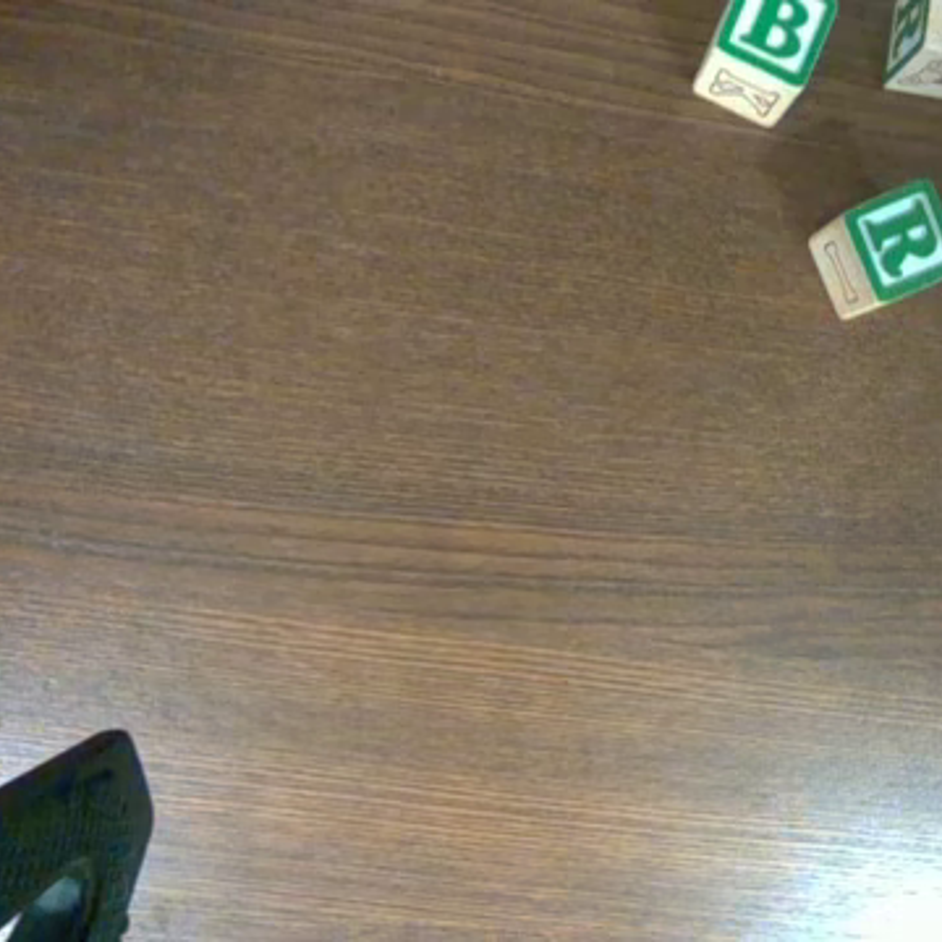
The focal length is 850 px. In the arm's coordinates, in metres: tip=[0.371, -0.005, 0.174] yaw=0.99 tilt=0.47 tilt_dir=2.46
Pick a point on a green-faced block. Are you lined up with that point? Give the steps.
Green-faced block: pixel (901, 234)
Going straight down, the gripper lands at: (537, 581)
Error right in the picture ≈ 0.106 m
Error up in the picture ≈ 0.108 m
Picture right, in the arm's axes = (cos(yaw), sin(yaw)) = (cos(0.99), sin(0.99)) = (0.549, 0.836)
Picture up, in the arm's axes = (-sin(yaw), cos(yaw)) = (-0.836, 0.549)
Move = error right × picture right + error up × picture up = 0.106 × (0.549, 0.836) + 0.108 × (-0.836, 0.549) = (-0.032, 0.148) m
Goal = tip + move = (0.371, -0.005) + (-0.032, 0.148) = (0.339, 0.143) m
Distance to move = √((-0.032)² + 0.148²) = 0.151 m
Lined up (within 0.02 m)? 0.151 ≥ 0.02, so no
